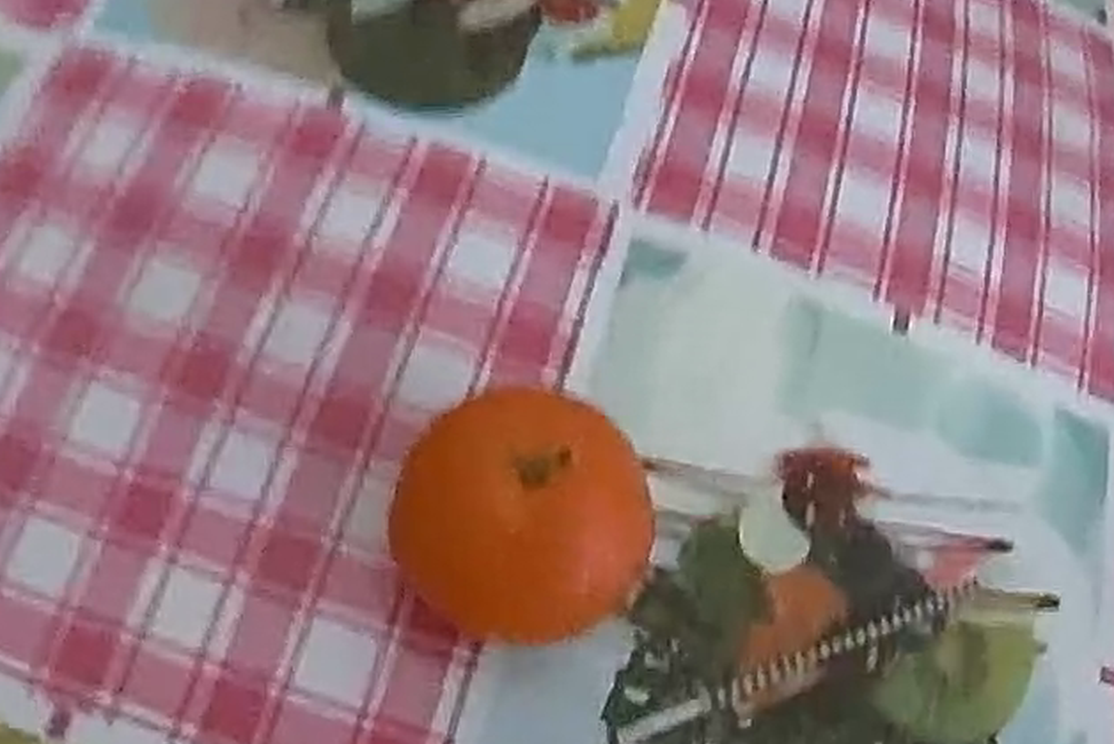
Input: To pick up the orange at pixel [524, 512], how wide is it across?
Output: 3.8 cm
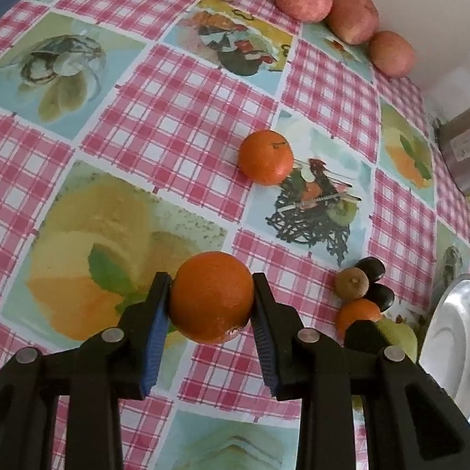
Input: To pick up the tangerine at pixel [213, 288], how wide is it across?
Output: 3.0 cm
